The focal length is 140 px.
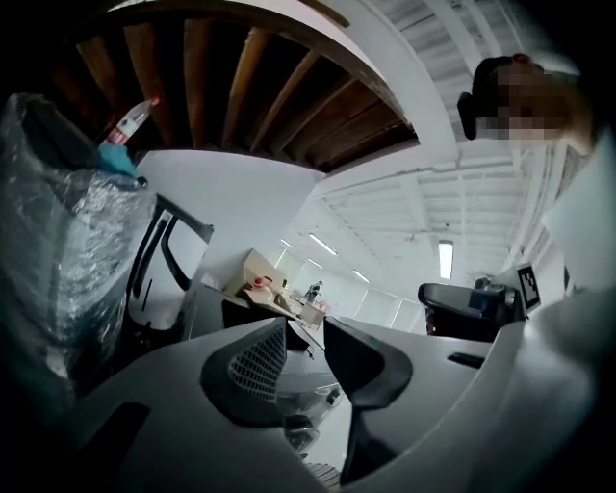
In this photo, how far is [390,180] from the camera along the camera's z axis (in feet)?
4.215

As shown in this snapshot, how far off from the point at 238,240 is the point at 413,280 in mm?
4284

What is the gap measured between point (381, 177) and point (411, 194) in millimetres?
384

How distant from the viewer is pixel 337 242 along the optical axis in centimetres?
383.7

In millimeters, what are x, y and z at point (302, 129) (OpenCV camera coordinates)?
(-33, -1043, 1114)

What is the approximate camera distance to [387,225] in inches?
89.70

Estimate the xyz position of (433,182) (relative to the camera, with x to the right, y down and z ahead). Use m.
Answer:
(1.350, -0.658, 1.178)

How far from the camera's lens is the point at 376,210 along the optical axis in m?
2.102

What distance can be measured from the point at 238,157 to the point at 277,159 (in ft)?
1.408

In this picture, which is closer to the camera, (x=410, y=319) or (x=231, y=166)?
(x=231, y=166)

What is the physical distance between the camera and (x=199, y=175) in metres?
1.141

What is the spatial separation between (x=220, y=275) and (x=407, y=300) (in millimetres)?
5669

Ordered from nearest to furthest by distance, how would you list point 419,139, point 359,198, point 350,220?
point 419,139 < point 359,198 < point 350,220

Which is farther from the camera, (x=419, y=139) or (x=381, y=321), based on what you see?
(x=381, y=321)

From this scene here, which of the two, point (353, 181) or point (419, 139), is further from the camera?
point (353, 181)

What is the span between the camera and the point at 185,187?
1.093 meters

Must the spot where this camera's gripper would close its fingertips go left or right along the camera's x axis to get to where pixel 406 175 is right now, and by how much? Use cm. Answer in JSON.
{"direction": "right", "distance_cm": 92.5}

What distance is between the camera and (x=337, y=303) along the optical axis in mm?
5775

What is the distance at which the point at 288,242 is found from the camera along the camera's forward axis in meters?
5.603

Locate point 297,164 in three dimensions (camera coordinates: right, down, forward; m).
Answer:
(-0.102, -0.964, 1.611)

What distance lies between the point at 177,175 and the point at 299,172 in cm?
133.5

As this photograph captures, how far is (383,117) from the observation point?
803 mm

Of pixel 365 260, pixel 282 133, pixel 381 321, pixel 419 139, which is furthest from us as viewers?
pixel 381 321

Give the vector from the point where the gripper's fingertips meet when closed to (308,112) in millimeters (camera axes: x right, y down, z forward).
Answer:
(7, -975, 693)

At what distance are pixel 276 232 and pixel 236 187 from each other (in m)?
0.670

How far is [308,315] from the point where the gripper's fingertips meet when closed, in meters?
4.790

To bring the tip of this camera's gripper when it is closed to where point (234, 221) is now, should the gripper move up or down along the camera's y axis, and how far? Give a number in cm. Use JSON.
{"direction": "up", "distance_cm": 28.6}
